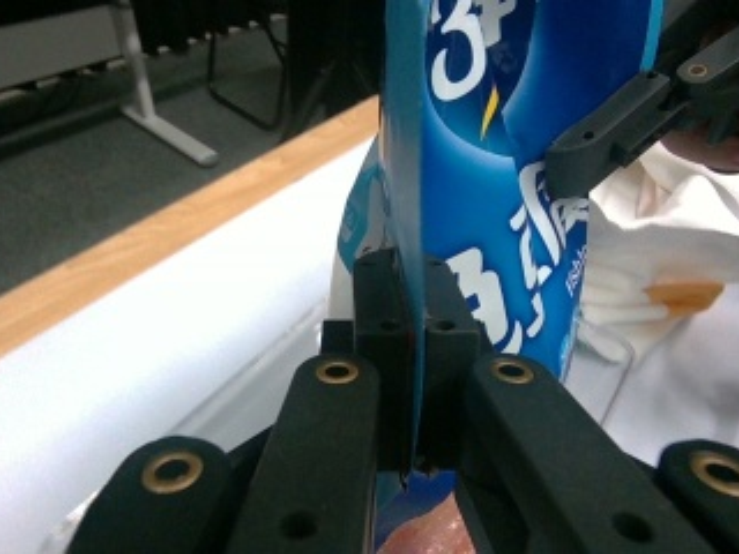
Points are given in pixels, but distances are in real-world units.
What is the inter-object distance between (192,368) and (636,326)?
31.2cm

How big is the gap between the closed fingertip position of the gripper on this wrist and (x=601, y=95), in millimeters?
99

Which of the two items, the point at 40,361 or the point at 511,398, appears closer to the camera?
the point at 511,398

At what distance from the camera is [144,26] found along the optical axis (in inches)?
81.13

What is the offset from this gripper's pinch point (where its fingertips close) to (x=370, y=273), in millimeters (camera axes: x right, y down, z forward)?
(-5, -8, -14)

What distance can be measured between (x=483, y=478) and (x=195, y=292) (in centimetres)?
34.6

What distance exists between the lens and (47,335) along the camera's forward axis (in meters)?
0.341

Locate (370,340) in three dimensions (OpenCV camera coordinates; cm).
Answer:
(0.0, 1.0, 7.9)

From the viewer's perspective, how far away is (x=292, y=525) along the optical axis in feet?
0.165

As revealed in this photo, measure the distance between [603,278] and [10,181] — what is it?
169.5 cm

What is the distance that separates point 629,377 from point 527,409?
34.3 cm

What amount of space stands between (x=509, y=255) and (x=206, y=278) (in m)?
0.299

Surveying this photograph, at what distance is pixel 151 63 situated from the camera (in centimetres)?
211.2

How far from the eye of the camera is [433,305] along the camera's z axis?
3.44 inches

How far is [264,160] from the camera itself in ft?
1.837

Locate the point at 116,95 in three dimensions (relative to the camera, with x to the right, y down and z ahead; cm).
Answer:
(-97.7, -70.0, 188.7)

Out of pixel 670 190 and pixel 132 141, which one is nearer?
pixel 670 190

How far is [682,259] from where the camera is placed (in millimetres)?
340

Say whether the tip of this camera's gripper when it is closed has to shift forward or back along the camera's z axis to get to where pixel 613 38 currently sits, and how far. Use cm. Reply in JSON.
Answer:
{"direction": "forward", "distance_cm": 3.6}

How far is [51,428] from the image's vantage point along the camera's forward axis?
29.5cm

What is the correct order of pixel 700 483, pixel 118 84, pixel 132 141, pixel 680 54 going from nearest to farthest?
pixel 700 483, pixel 680 54, pixel 132 141, pixel 118 84

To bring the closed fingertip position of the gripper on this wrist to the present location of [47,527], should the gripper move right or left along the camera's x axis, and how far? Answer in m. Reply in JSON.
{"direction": "left", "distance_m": 0.175}

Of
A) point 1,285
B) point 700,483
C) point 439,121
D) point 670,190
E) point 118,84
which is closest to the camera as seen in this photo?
point 700,483

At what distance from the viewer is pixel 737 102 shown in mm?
153

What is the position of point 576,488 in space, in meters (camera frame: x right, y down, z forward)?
(0.021, 0.022, 0.053)

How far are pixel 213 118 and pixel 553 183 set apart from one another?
1869mm

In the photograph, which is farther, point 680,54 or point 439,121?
point 680,54
